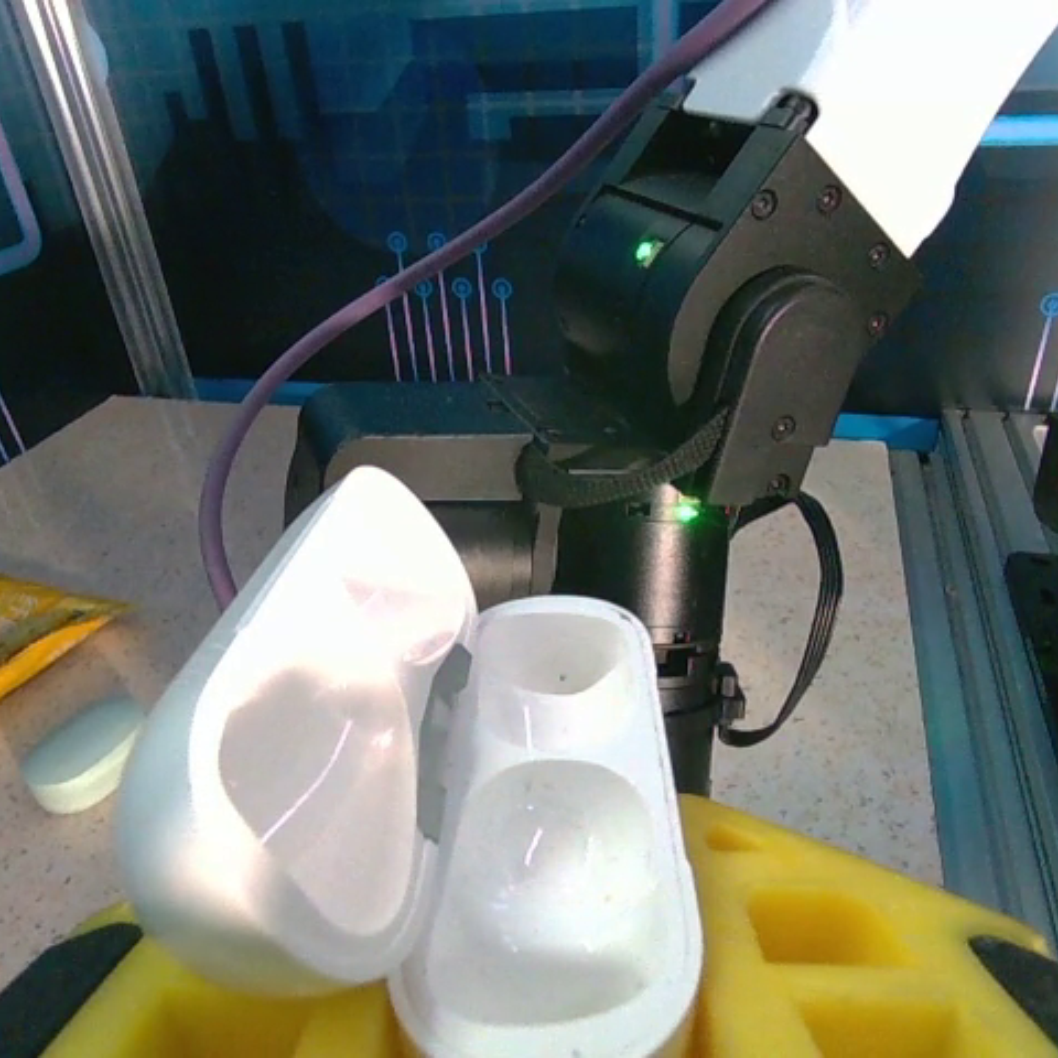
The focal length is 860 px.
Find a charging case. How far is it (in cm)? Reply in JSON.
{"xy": [404, 787], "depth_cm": 7.1}
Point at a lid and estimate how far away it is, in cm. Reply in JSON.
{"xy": [311, 748], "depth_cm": 6.5}
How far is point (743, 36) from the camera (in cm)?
21.2
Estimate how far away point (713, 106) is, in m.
0.21
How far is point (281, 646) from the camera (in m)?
0.07
